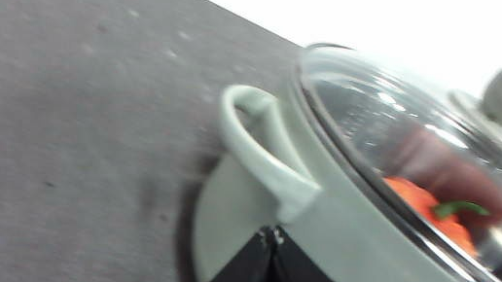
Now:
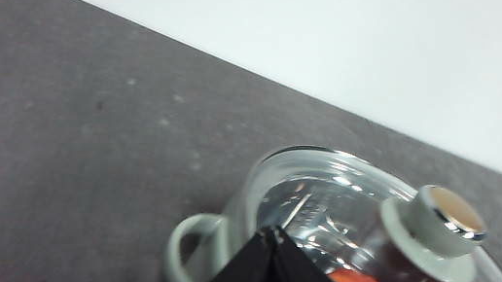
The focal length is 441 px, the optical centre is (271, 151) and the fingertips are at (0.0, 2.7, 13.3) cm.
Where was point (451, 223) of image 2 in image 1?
out of view
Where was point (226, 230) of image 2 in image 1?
[279, 109]
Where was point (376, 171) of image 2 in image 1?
[418, 87]
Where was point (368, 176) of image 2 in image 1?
[410, 95]
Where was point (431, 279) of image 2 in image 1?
out of view
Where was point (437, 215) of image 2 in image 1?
out of view
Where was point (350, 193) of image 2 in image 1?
[391, 112]
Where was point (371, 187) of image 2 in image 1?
[413, 107]
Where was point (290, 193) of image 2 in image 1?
[330, 100]
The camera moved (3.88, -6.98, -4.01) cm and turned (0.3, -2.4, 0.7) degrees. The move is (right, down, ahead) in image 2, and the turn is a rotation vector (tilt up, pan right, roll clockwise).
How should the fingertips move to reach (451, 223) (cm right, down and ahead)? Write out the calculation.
In image 1: out of view, so can't triangulate
Estimated depth: about 25.3 cm
Right of the camera = (x - centre x) * depth / focal length = (451 - 271) * 25.3 / 441 = 10.3 cm
Down from the camera = (y - centre y) * depth / focal length = (223 - 151) * 25.3 / 441 = 4.1 cm
Offset = (right, down, depth) - fingertips = (10.3, 4.1, 25.3) - (0.0, 2.7, 13.3) = (10.3, 1.4, 12.0) cm
Between the fingers? no
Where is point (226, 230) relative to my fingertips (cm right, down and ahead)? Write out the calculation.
In image 1: (279, 109)
Lens distortion: small
With the camera's turn undone = (279, 109) rotated by (-0.3, 2.4, -0.7) degrees = (297, 111)
Parallax in y = 111 - 230 = -119 px
Pixels from centre = 111 - 151 = -40 px
Depth = (focal length * move down - pixels from centre * move ahead) / parallax = (441 * (-6.98) - (-40) * (-4.01)) / (-119) = (-3078.18 - 160.4) / (-119) = -3238.58 / (-119) = 27.2 cm
Right of the camera = (x - centre x) * depth / focal length = (226 - 271) * 27.2 / 441 = -2.8 cm
Down from the camera = (y - centre y) * depth / focal length = (230 - 151) * 27.2 / 441 = 4.9 cm
Offset = (right, down, depth) - fingertips = (-2.8, 4.9, 27.2) - (0.0, 2.7, 13.3) = (-2.8, 2.2, 13.9) cm
Between the fingers? no
